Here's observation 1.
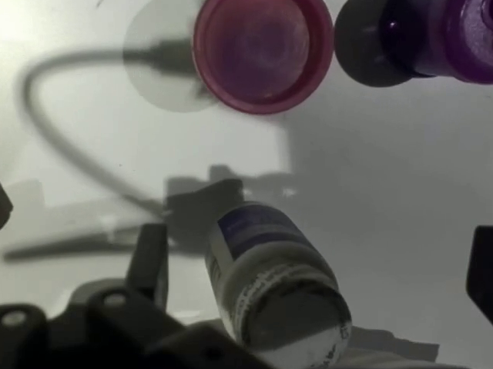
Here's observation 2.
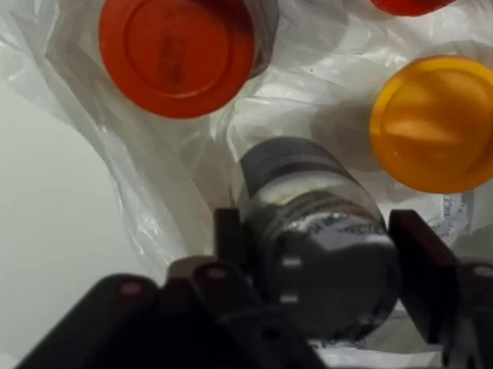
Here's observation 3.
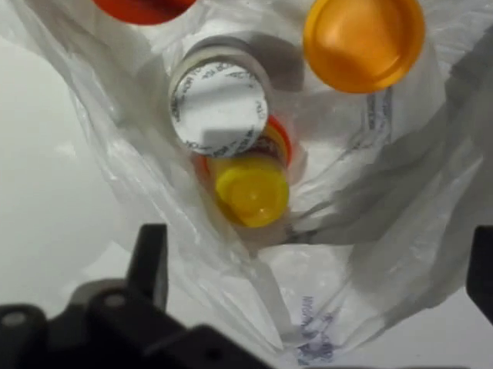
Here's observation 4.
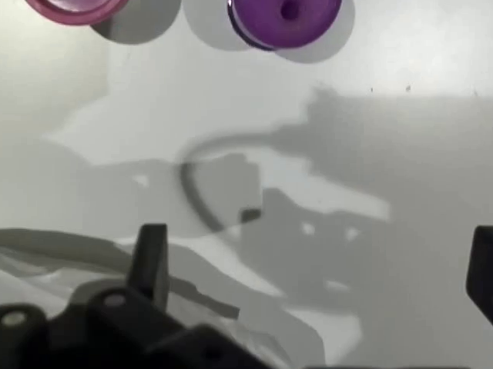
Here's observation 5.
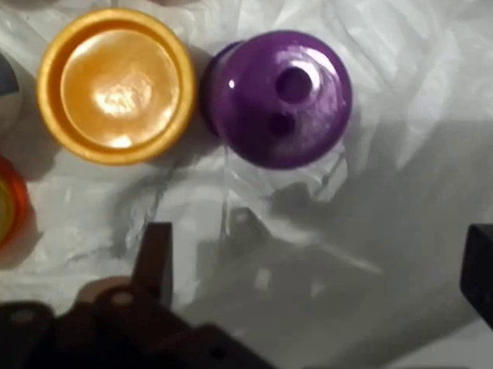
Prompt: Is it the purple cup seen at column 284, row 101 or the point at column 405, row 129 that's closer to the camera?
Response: the purple cup seen at column 284, row 101

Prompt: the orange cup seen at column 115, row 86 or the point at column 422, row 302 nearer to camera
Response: the orange cup seen at column 115, row 86

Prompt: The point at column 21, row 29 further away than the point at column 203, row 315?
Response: no

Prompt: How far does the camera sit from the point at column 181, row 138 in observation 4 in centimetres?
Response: 29.8 centimetres

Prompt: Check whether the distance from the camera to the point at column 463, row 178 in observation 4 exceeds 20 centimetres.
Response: yes

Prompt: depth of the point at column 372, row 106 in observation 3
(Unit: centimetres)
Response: 31.2 centimetres

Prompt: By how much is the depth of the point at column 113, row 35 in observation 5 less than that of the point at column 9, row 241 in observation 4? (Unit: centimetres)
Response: 12.9 centimetres

